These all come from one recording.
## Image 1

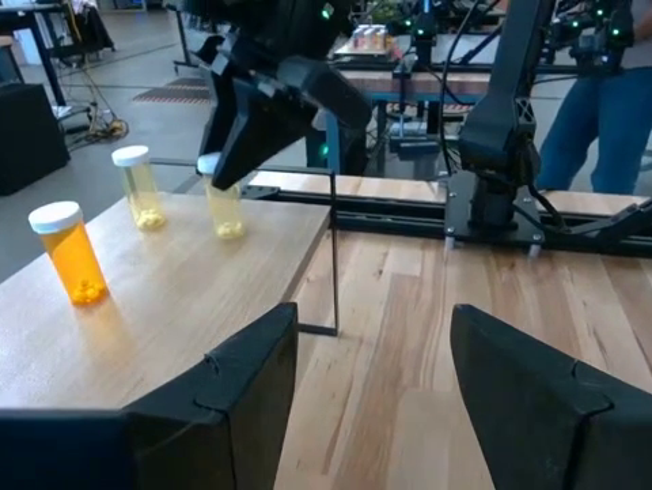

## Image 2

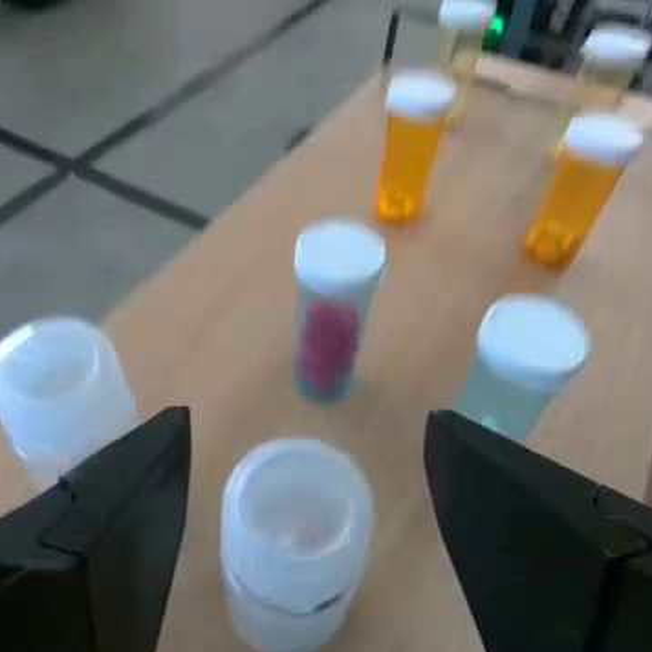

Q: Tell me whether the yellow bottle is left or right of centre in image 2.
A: right
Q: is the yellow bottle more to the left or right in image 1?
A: left
